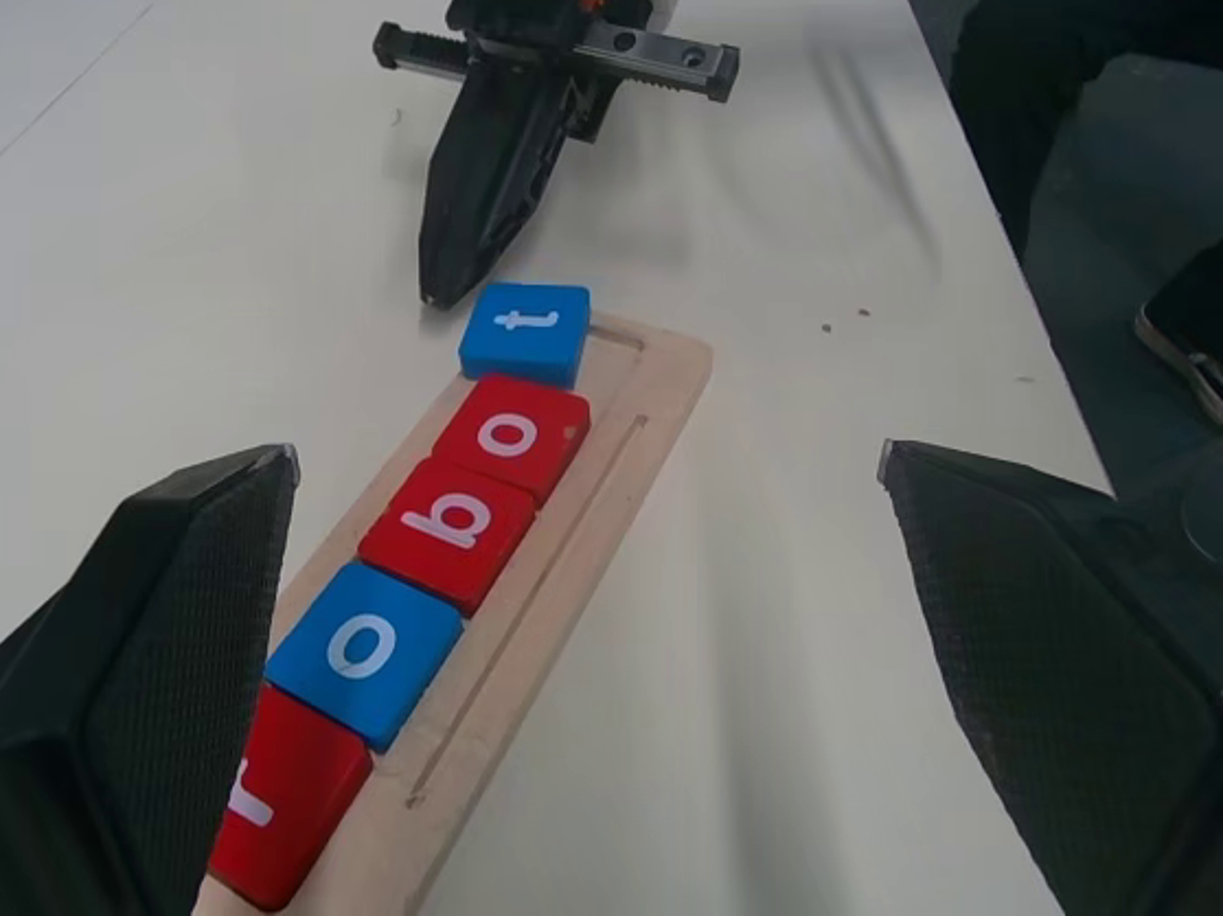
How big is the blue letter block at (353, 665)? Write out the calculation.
True span: about 3.3 cm
Edges: (323, 713), (405, 584)
Span in the image = sqrt((405 - 323)^2 + (713 - 584)^2) = 153 px
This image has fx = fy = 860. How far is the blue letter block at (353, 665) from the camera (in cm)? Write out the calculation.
Distance = focal length * true span / span in the image = 860 * 3.3 / 153 = 18.5 cm
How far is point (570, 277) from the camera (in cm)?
28.4
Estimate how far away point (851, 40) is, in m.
0.376
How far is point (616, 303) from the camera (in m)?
0.274
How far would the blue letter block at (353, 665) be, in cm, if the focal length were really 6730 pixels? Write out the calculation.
Distance = focal length * true span / span in the image = 6730 * 3.3 / 153 = 145.2 cm
